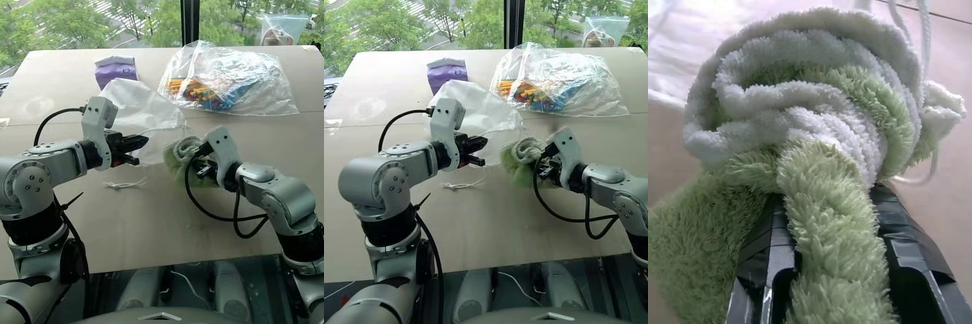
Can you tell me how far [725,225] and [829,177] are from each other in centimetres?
4.0

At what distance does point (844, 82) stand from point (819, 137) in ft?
0.064

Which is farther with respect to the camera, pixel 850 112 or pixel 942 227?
pixel 942 227

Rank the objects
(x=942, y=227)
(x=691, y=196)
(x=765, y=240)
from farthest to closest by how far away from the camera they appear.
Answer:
(x=942, y=227), (x=691, y=196), (x=765, y=240)

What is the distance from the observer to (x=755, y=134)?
7.1 cm

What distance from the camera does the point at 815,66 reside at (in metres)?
0.077

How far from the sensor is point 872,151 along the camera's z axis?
0.073 metres

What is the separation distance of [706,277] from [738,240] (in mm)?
15

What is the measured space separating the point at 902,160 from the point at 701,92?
63 millimetres

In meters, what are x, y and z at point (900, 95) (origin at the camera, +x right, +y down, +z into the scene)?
(0.026, -0.019, 0.079)

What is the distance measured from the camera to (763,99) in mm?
71

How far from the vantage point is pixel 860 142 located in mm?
72

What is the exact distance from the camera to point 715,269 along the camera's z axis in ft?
0.263

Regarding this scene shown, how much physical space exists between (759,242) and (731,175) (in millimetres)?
21

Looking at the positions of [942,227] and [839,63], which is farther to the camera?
[942,227]

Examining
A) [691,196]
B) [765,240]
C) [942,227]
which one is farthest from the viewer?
[942,227]

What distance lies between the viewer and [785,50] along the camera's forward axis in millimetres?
76

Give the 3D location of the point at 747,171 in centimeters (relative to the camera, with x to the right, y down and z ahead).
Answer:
(-1.7, 0.3, 7.0)

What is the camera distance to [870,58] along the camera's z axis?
3.07 inches

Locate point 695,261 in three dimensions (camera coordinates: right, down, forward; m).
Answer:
(-0.035, 0.031, 0.080)

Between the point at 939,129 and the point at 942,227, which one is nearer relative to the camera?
the point at 939,129

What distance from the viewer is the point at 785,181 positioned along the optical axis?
6.3 cm
